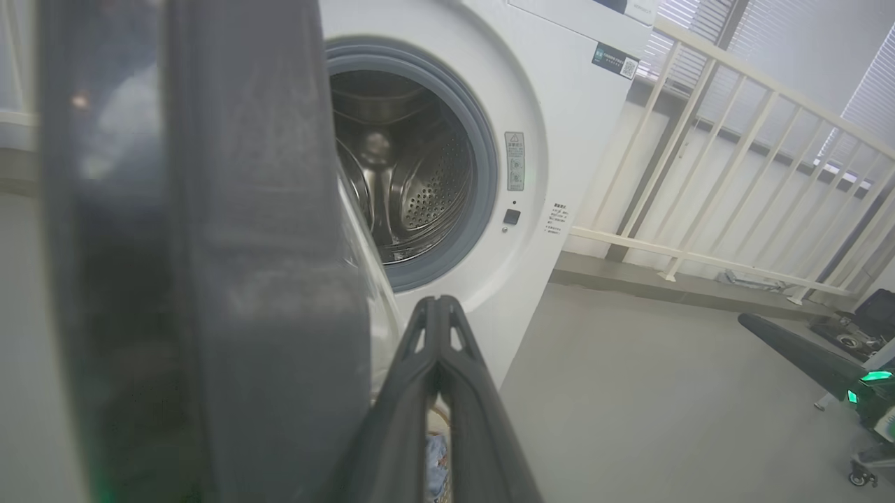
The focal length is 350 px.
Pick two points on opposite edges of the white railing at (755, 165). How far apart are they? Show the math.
Actual span ≈ 79.8 cm
Endpoints: (709, 265), (791, 89)
Span in pixels = √((791 − 709)² + (265 − 89)²) = 194 px
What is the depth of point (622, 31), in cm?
42.0
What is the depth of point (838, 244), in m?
1.817
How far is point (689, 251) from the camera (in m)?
1.659
